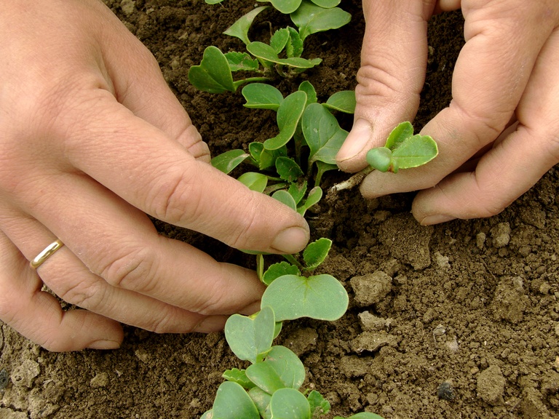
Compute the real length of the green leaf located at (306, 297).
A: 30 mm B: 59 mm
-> A: 30 mm
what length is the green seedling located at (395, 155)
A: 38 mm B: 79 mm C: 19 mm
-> A: 38 mm
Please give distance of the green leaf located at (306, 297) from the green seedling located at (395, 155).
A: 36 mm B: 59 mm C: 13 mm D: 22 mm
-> B: 59 mm
